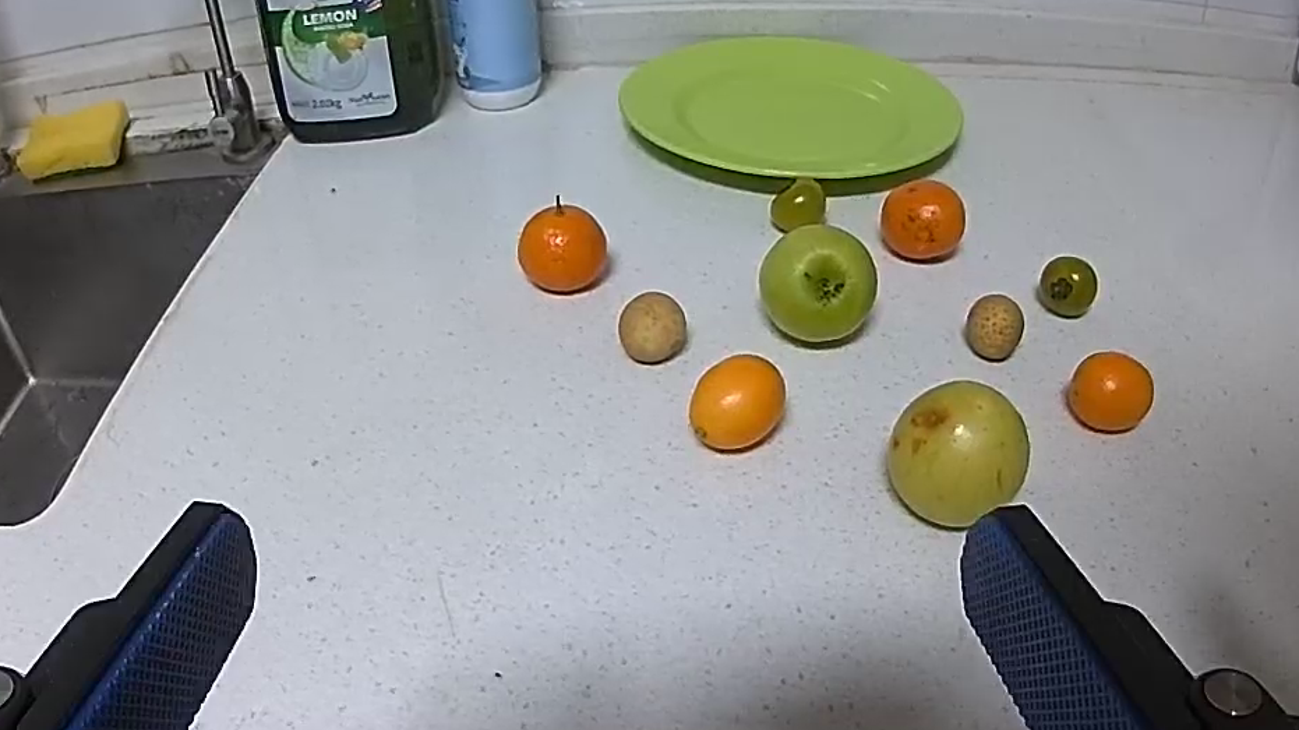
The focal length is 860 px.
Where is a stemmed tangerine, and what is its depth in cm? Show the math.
Location: (564, 249)
Edges: (542, 210), (584, 292)
Size in pixels = √((584 − 542)² + (292 − 210)²) = 92 px
Real size ≈ 4.2 cm
Depth = focal length × real size / size in pixels = 860 × 4.2 / 92 = 39.3 cm
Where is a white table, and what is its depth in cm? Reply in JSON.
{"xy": [480, 577], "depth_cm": 26.9}
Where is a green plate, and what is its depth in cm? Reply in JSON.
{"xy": [790, 113], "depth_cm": 54.8}
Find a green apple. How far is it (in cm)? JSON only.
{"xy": [818, 284], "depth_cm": 34.0}
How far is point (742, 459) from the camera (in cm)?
30.7
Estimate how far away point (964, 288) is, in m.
0.387
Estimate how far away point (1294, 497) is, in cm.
25.6
